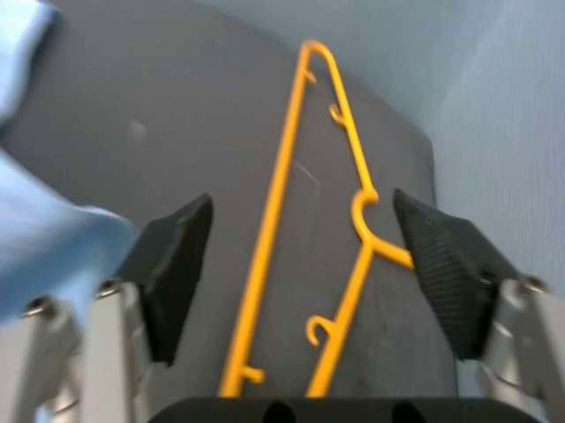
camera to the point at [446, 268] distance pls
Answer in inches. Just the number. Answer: 3.9
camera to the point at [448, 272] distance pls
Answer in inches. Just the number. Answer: 3.8
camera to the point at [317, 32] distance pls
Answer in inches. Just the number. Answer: 17.4
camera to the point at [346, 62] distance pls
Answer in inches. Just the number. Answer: 18.0
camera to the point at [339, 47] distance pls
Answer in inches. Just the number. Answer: 17.6
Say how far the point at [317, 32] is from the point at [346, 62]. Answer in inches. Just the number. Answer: 2.3
